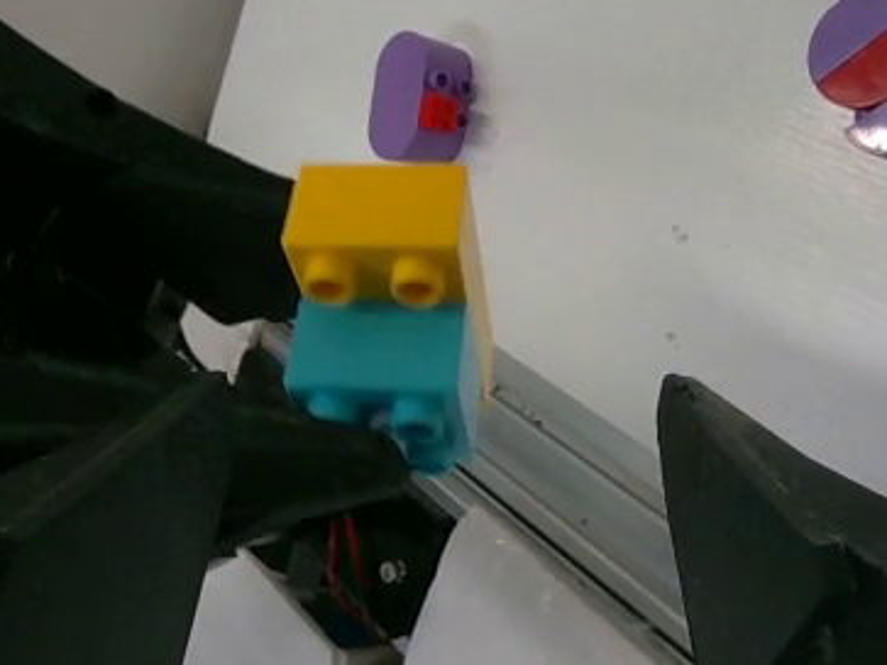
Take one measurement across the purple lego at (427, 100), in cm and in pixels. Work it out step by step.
Actual size: about 4.7 cm
Edge pixels: (375, 92), (467, 106)
Size in the image = sqrt((467 - 375)^2 + (106 - 92)^2) = 93 px
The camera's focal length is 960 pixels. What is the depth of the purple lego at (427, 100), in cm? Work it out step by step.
Distance from the camera = focal length * actual size / size in the image = 960 * 4.7 / 93 = 48.5 cm
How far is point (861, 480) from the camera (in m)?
0.32
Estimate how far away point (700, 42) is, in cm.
37.9
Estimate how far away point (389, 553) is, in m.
0.47
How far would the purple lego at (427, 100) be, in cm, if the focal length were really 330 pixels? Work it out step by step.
Distance from the camera = focal length * actual size / size in the image = 330 * 4.7 / 93 = 16.7 cm
